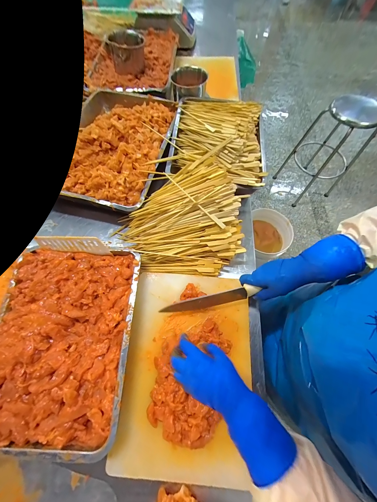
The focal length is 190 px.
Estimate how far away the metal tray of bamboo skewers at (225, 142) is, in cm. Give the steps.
Endpoints: (173, 142), (260, 142)
Real size ≈ 26.9 cm
Apparent size = 260 - 173 = 87 px
Distance = focal length · real size / apparent size = 190 · 26.9 / 87 = 58.7 cm
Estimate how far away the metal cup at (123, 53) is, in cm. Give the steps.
Endpoints: (125, 29), (125, 75)
Real size ≈ 18.6 cm
Apparent size = 75 - 29 = 46 px
Distance = focal length · real size / apparent size = 190 · 18.6 / 46 = 76.8 cm
